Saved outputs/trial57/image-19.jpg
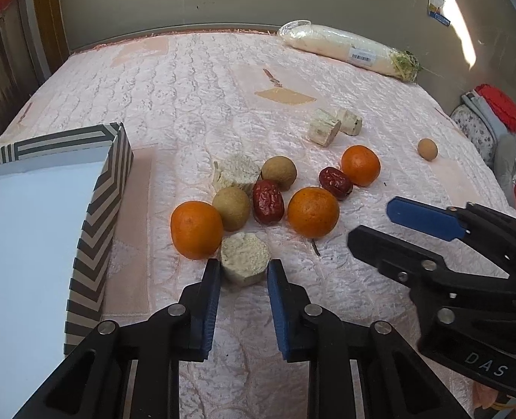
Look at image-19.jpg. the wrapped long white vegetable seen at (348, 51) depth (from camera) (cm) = 34.9
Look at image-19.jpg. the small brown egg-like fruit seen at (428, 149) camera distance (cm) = 22.3
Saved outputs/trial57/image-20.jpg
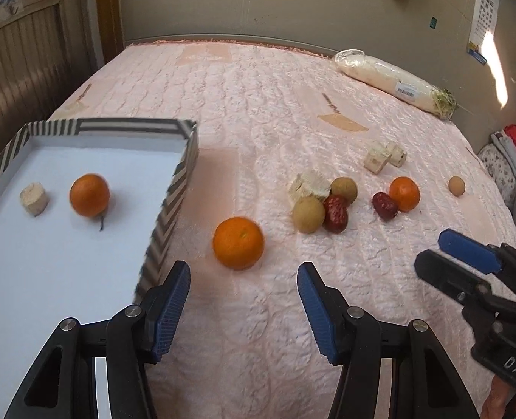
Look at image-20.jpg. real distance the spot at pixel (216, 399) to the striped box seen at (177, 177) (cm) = 13.7
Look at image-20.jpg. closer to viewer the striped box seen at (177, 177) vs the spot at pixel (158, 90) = striped box seen at (177, 177)
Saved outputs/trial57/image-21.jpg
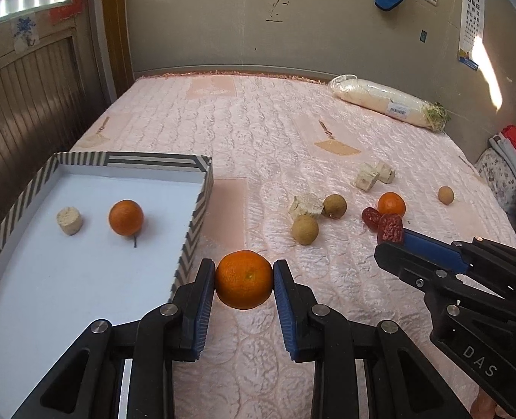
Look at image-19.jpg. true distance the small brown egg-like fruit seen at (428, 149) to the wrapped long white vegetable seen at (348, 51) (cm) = 26.5
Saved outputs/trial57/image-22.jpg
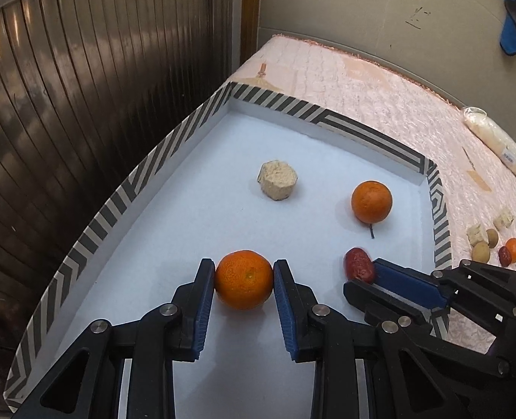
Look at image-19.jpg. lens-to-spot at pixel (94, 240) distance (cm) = 10.0
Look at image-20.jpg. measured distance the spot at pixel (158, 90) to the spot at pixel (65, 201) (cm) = 20.2
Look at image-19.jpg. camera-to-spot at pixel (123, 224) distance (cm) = 13.4
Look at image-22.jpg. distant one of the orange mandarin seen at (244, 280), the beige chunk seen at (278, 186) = beige chunk
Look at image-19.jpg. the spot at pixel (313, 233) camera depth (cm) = 13.5
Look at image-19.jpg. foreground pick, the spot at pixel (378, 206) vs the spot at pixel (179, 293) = spot at pixel (179, 293)
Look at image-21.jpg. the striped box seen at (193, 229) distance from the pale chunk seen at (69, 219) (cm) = 13.6
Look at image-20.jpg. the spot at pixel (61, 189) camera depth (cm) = 15.4
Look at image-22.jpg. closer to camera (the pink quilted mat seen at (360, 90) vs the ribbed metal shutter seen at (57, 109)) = ribbed metal shutter
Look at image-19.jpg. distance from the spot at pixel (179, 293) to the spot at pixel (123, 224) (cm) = 6.0
